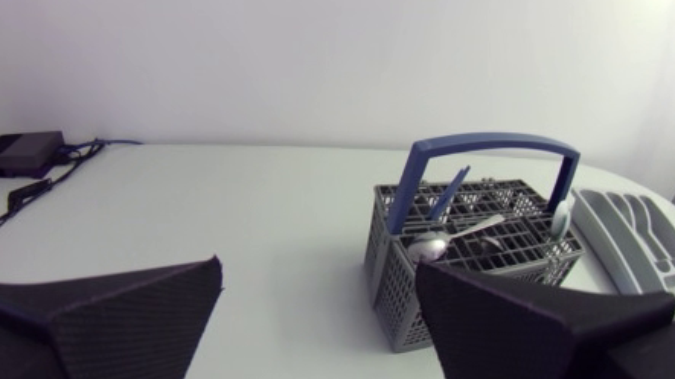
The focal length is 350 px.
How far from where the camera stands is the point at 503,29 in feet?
1.967

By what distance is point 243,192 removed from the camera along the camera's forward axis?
0.553 m

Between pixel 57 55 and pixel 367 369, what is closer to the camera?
pixel 367 369

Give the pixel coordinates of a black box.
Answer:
(22,156)

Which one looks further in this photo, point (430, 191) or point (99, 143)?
point (99, 143)

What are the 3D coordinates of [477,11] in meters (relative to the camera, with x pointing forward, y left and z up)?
(0.576, -0.279, 0.348)

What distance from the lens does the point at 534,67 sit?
64.9cm

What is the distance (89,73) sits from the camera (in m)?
0.562

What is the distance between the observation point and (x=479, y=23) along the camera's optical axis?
0.591m

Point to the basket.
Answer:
[479,262]

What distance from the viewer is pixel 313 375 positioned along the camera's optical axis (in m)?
0.307

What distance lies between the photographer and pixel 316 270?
428 millimetres

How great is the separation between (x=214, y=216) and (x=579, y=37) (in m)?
0.861

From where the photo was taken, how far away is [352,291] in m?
0.404

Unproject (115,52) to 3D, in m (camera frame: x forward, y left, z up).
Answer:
(0.548, 0.444, 0.273)

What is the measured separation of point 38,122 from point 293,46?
654 mm

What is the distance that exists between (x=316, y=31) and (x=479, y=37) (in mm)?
327

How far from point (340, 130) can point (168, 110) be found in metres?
0.360

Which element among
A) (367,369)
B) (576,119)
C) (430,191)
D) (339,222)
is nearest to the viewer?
(367,369)
